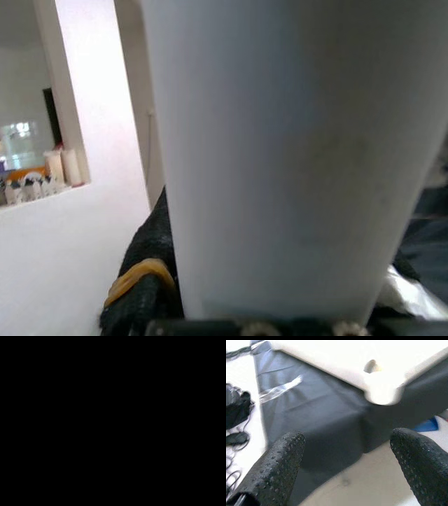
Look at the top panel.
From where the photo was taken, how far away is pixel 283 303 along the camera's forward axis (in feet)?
0.214

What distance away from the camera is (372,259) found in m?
0.065

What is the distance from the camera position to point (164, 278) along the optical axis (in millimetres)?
69

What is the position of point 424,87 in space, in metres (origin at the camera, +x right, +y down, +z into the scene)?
(0.034, -0.013, 0.048)

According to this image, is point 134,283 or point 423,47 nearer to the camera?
point 423,47

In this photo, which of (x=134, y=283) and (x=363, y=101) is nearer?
(x=363, y=101)

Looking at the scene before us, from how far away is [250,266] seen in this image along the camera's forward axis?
0.061m

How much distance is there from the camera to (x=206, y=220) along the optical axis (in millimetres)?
61

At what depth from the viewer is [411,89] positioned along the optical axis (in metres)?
0.047

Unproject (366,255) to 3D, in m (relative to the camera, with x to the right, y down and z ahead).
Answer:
(0.032, 0.020, 0.063)

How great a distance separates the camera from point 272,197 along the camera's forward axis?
0.053 metres

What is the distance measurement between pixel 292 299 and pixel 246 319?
13 millimetres

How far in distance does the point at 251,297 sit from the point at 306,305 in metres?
0.013

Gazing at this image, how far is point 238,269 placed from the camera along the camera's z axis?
0.205ft

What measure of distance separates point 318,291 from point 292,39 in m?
0.054

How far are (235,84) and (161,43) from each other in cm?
1.9

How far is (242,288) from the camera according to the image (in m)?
0.065

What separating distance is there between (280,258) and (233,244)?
0.033ft

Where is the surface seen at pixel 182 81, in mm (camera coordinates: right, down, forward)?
(-8, -16, 53)
